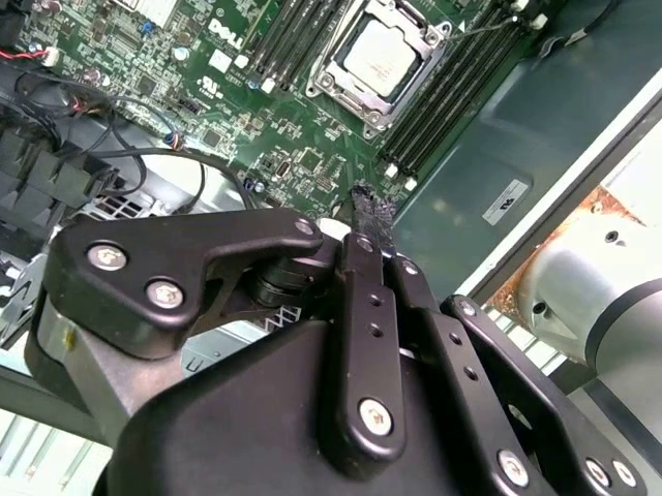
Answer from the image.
[INFO] green motherboard pixel: (301, 155)
[INFO] shallower of point (231, 178) and point (571, 450): point (571, 450)
[INFO] depth reading for point (490, 361): 10.6 cm
[INFO] pixel of the thin metal rod: (484, 29)
